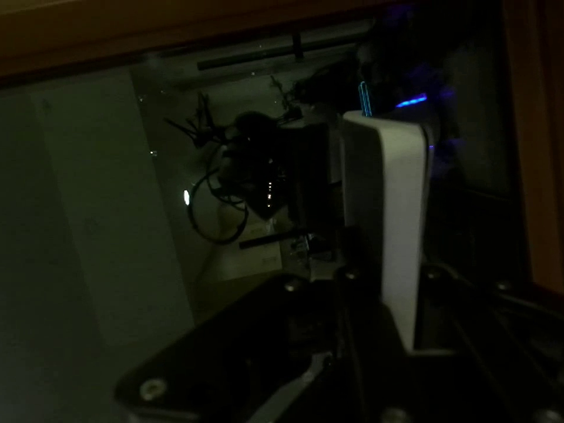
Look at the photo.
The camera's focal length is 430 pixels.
### Give me the depth of the spot at pixel (44, 69). (in mm)
382 millimetres

### i need the depth for the spot at pixel (224, 287)
(in mm)
4951 millimetres

### How far away does the spot at pixel (199, 302) sit from the point where this was shot (mm)?
4477 millimetres

### Work out how far the spot at pixel (394, 332) is from the spot at pixel (46, 265). (in mm)
4009 millimetres

### What is the distance between the camera and the spot at pixel (394, 332) (mm)?
94 millimetres

### Measure the spot at pixel (425, 305) to the spot at pixel (426, 142), straight line. (in mm)
45 millimetres

### How much further away from here is the spot at pixel (46, 265) than the spot at pixel (426, 142) (mm)?
3462 millimetres

### At what distance from the camera does the spot at pixel (425, 305) appear (mm)?
118 millimetres

